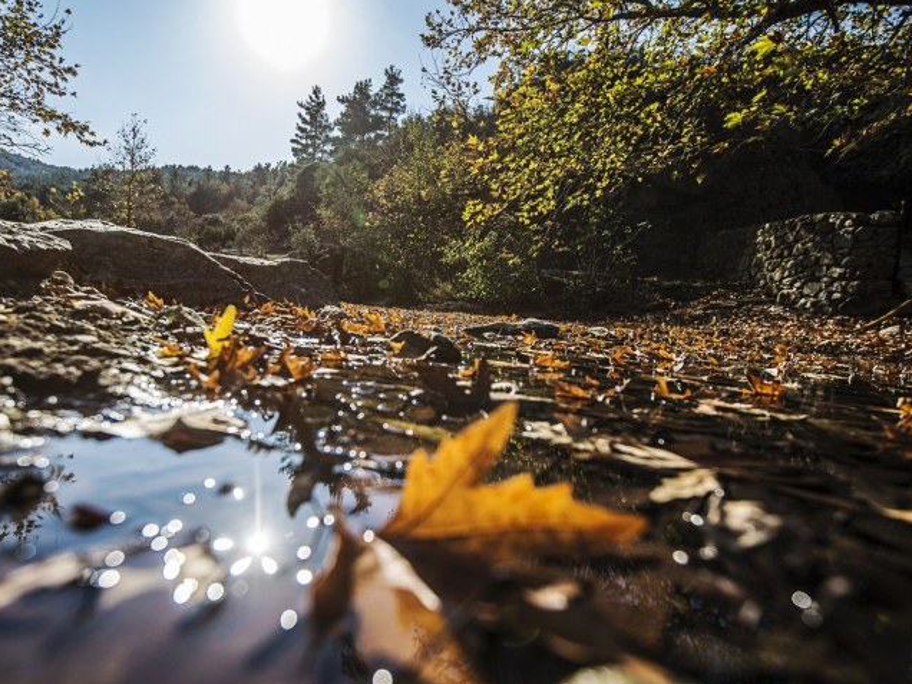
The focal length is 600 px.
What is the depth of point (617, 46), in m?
4.394
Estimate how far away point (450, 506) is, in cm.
108.5
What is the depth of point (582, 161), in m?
4.640
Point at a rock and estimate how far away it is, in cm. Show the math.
Location: (145, 263)
Endpoints: (25, 225), (268, 294)
Size in pixels = √((268 − 25)² + (294 − 225)²) = 253 px
Actual size ≈ 140.0 cm
Distance = focal length × actual size / size in pixels = 600 × 140.0 / 253 = 332.0 cm
